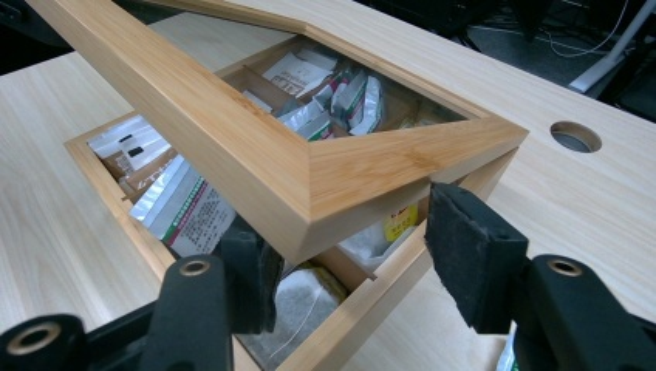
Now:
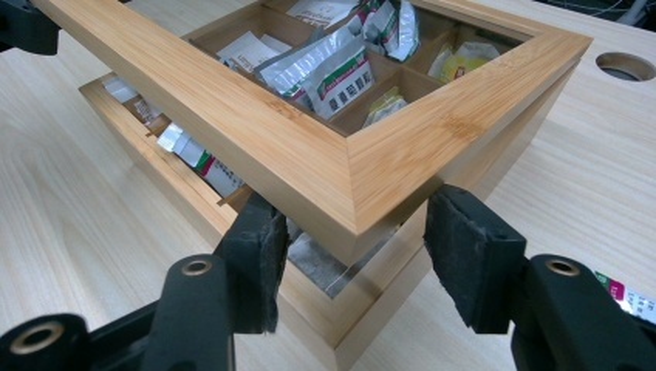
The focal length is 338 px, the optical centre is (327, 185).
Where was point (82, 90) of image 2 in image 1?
[67, 145]
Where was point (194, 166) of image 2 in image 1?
[161, 238]
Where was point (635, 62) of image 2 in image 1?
[585, 132]
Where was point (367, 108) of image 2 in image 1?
hidden
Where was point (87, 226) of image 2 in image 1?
[62, 267]
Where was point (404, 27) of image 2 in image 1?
[369, 102]
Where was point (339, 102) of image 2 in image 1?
hidden
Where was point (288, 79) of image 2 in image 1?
hidden
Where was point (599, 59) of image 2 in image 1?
[554, 126]
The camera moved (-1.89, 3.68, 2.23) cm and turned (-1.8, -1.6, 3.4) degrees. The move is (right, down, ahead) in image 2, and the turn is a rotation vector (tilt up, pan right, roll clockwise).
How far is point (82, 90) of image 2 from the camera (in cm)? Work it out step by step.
In image 1: (67, 145)
Lens distortion: small
Corrected for the turn = (67, 145) rotated by (1.8, 1.6, -3.4) degrees = (79, 150)
Shift in y = 150 - 90 = 60 px
Pixels from centre = 150 - 185 = -35 px
Depth = (focal length * move down - pixels from centre * move ahead) / shift = (338 * 3.68 - (-35) * 2.23) / 60 = (1243.84 - (-78.05)) / 60 = 1321.89 / 60 = 22.0 cm
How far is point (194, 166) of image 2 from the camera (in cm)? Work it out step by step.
In image 1: (161, 238)
Lens distortion: small
Corrected for the turn = (161, 238) rotated by (1.8, 1.6, -3.4) degrees = (176, 236)
Shift in y = 236 - 166 = 70 px
Pixels from centre = 236 - 185 = 51 px
Depth = (focal length * move down - pixels from centre * move ahead) / shift = (338 * 3.68 - 51 * 2.23) / 70 = (1243.84 - 113.73) / 70 = 1130.11 / 70 = 16.1 cm
